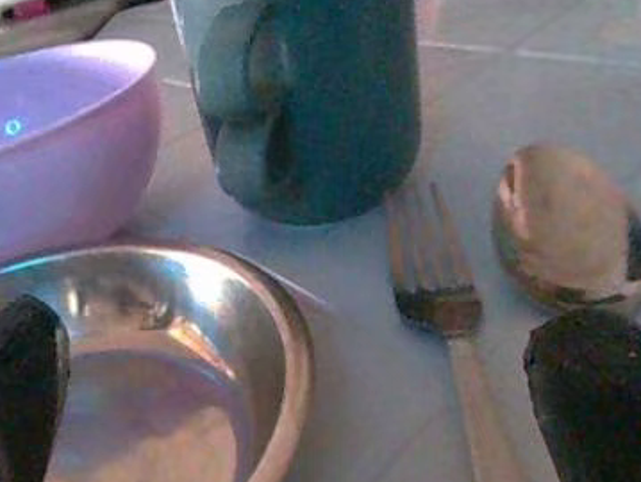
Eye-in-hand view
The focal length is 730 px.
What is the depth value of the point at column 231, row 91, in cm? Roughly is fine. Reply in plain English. The z-distance from the camera to the point at column 231, row 91 is 21 cm.
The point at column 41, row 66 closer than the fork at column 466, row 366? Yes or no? no
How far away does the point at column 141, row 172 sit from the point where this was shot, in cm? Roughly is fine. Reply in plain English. The point at column 141, row 172 lies at roughly 26 cm from the camera.
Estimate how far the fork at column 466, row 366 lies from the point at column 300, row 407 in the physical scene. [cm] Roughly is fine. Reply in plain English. The direct distance between the point at column 300, row 407 and the fork at column 466, row 366 works out to 5 cm.
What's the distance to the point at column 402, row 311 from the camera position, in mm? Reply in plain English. In camera coordinates, the point at column 402, row 311 has a depth of 203 mm.
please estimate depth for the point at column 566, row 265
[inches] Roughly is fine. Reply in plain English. Along the camera's viewing axis, the point at column 566, row 265 is 8 in out.
